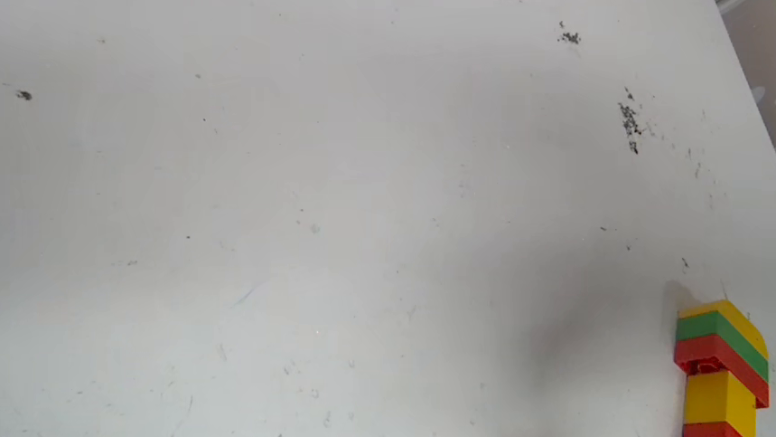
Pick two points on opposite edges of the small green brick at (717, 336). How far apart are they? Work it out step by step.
Actual span: about 7.0 cm
Edges: (680, 319), (767, 359)
Apparent span = sqrt((767 - 680)^2 + (359 - 319)^2) = 96 px
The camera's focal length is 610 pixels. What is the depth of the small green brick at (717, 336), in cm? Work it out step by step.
Distance from the camera = focal length * actual span / apparent span = 610 * 7.0 / 96 = 44.5 cm
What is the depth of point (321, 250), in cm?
33.6
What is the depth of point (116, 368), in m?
0.261
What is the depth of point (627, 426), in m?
0.414
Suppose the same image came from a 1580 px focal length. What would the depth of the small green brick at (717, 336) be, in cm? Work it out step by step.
Distance from the camera = focal length * actual span / apparent span = 1580 * 7.0 / 96 = 115.2 cm
